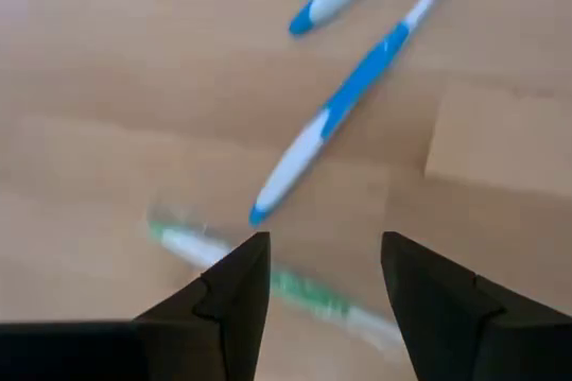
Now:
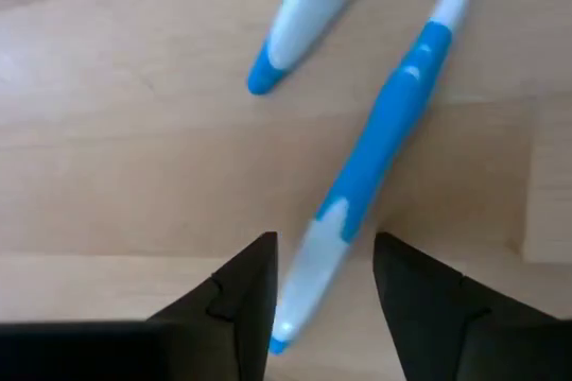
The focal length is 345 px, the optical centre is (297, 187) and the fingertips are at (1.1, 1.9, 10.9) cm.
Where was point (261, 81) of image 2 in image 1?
[299, 25]
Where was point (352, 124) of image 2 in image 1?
[347, 68]
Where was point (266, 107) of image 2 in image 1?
[296, 46]
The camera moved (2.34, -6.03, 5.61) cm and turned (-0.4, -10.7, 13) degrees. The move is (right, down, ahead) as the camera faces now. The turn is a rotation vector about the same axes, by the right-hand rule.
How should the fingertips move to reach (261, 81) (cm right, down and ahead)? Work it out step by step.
Same point in image 1: (299, 25)
Lens distortion: small
With the camera's turn undone = (299, 25) rotated by (0.4, 10.7, -13) degrees = (326, 17)
Parallax in x = 326 - 261 = 65 px
Pixels from centre = 326 - 297 = 29 px
Depth = (focal length · move right - pixels from centre · move ahead) / parallax = (345 · 2.34 - 29 · 5.61) / 65 = (807.3 - 162.69) / 65 = 644.61 / 65 = 9.9 cm
Right of the camera = (x - centre x) · depth / focal length = (261 - 297) · 9.9 / 345 = -1.0 cm
Down from the camera = (y - centre y) · depth / focal length = (81 - 187) · 9.9 / 345 = -3.0 cm
From the fingertips = (right, down, depth) - fingertips = (-1.0, -3.0, 9.9) - (1.1, 1.9, 10.9) = (-2.1, -4.9, -1.0) cm
Between the fingers? no
